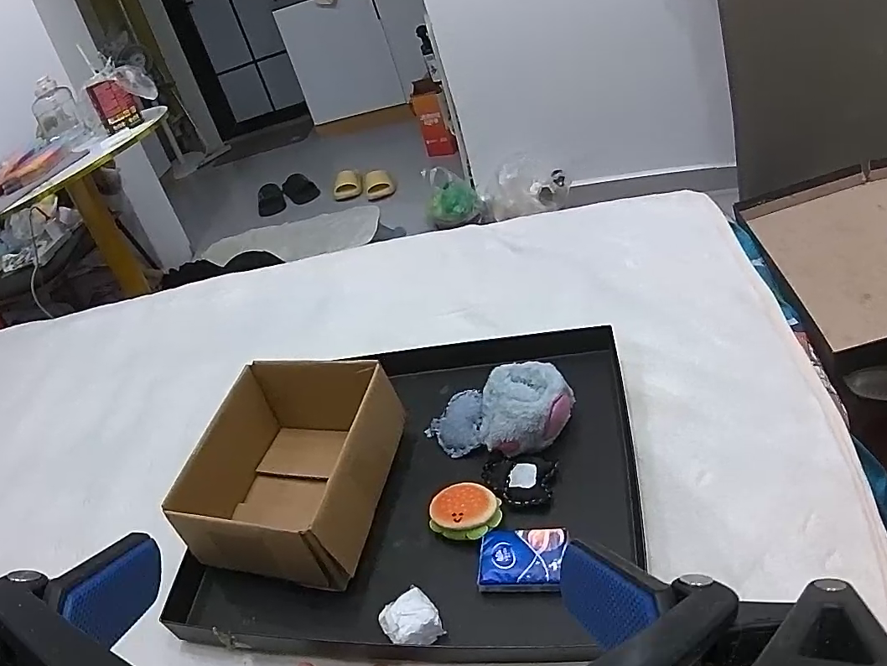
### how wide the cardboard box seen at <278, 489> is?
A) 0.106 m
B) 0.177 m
B

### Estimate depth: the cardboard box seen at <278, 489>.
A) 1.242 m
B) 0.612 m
B

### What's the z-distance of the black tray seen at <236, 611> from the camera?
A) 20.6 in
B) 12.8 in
A

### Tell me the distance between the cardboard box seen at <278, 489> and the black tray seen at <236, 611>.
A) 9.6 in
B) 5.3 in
B

